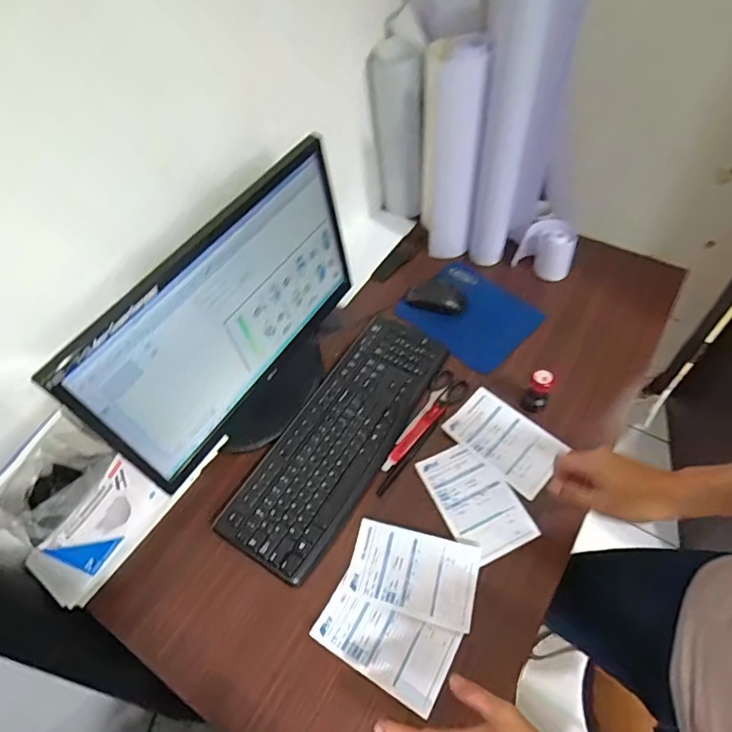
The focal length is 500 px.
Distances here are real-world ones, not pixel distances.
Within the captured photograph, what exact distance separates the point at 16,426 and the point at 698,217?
1.428 meters

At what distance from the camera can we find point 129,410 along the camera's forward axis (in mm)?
556

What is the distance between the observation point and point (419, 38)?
838 mm

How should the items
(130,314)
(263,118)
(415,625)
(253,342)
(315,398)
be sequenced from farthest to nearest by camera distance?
(263,118) → (315,398) → (253,342) → (415,625) → (130,314)

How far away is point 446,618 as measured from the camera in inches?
24.39

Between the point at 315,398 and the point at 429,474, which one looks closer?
the point at 429,474

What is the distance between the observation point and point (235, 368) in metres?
0.678

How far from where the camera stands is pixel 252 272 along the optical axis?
2.096 ft

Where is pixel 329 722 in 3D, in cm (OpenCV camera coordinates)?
(-4.2, 40.7, 56.8)

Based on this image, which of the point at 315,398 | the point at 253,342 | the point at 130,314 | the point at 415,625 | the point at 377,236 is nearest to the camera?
the point at 130,314

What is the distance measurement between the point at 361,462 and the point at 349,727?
12.53 inches

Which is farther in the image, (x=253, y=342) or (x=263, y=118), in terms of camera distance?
(x=263, y=118)

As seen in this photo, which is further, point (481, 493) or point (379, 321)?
point (379, 321)

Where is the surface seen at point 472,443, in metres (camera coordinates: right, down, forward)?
(0.161, 0.118, 0.754)

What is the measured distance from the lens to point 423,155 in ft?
2.999

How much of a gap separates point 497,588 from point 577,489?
11.09 inches

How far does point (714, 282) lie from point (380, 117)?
105.7cm

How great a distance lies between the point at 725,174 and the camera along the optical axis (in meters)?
1.084

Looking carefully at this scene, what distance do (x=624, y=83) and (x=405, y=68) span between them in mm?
395

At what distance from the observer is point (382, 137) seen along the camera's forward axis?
0.923 metres

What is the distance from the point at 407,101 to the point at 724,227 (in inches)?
35.81

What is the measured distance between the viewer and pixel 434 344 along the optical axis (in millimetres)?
866

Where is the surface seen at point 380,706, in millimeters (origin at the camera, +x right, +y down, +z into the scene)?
(17, 394, 576)
